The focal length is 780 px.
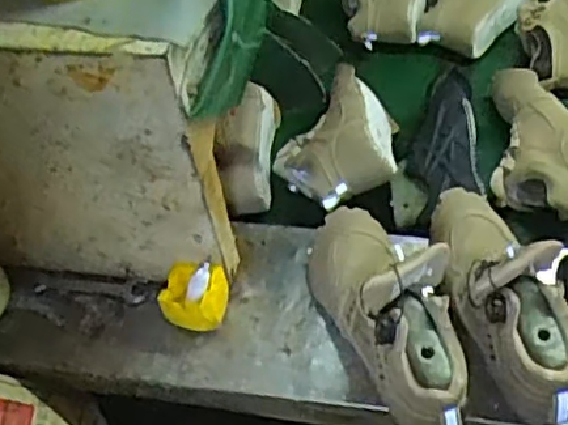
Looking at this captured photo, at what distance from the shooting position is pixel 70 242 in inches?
35.85

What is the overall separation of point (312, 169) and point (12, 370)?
42.2 centimetres

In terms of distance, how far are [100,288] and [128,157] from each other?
0.233m

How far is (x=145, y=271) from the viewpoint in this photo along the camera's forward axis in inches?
36.65

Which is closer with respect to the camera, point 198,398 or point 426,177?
point 198,398

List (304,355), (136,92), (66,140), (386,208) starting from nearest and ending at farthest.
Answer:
(136,92) < (66,140) < (304,355) < (386,208)

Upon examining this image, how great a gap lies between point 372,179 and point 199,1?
0.338 metres

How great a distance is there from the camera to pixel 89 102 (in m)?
0.727

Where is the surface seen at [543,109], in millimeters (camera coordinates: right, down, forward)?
(339, -135, 999)

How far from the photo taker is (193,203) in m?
0.809

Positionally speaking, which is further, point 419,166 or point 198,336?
point 419,166

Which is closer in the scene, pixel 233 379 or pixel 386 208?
pixel 233 379

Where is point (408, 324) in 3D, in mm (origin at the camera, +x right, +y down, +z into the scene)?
(118, 106, 737)

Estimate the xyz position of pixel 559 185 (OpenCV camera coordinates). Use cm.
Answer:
(33.6, -3.3, 93.7)

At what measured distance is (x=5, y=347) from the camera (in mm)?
901

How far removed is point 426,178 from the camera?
0.996 metres

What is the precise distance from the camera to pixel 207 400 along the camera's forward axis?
86.1 cm

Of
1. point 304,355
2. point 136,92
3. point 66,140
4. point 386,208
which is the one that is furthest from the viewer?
point 386,208

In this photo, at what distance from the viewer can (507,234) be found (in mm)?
863

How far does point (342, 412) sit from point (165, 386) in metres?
0.193

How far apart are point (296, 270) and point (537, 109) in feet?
1.258

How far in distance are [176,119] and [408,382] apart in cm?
32.4

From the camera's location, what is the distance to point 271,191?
106.5cm
